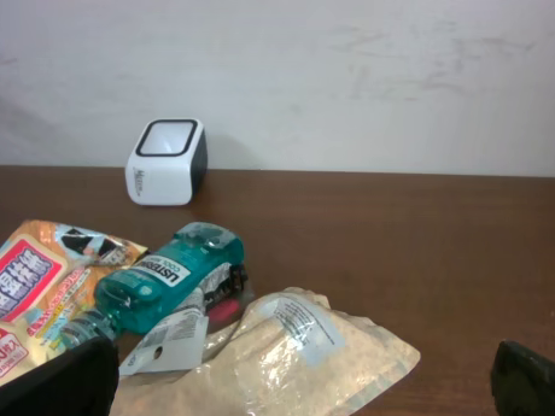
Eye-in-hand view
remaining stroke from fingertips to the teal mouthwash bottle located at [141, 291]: 195 millimeters.
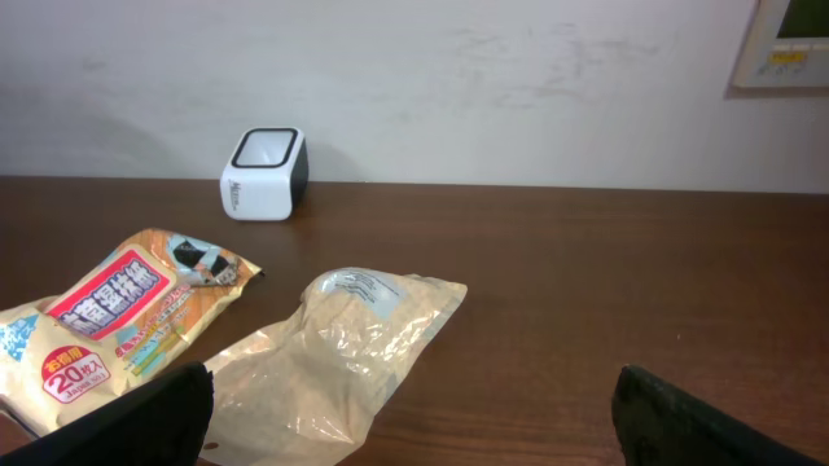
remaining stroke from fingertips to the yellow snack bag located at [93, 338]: 168 millimeters.
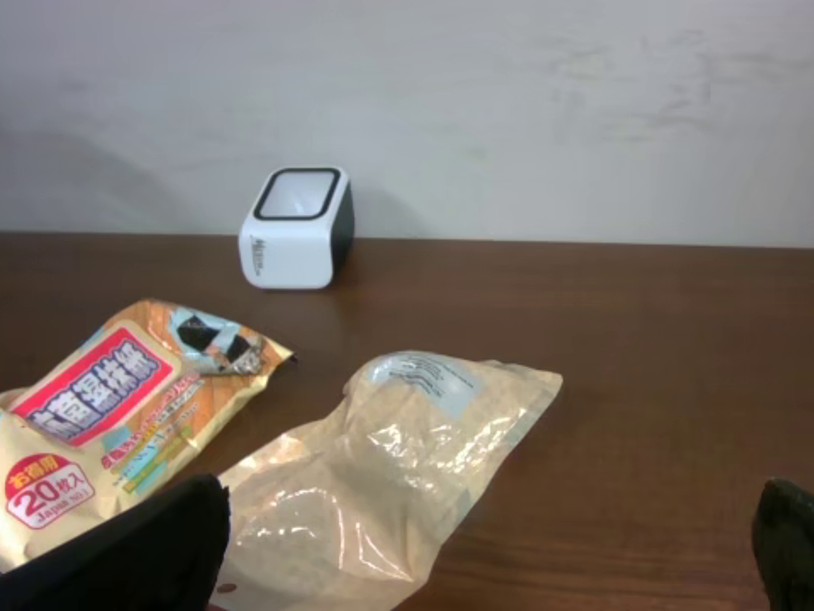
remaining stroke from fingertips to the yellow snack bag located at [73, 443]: 168 millimeters.
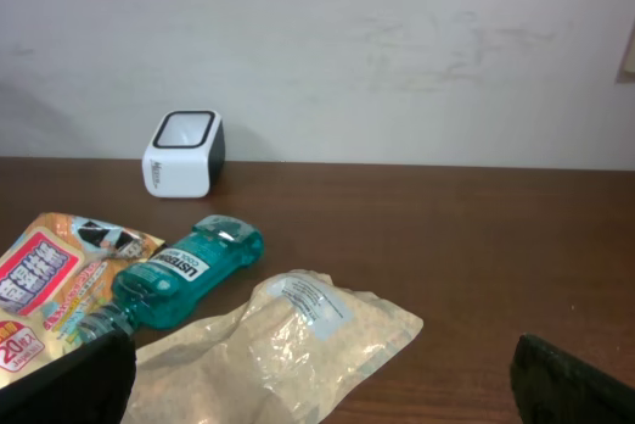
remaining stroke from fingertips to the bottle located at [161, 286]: 194 millimeters.
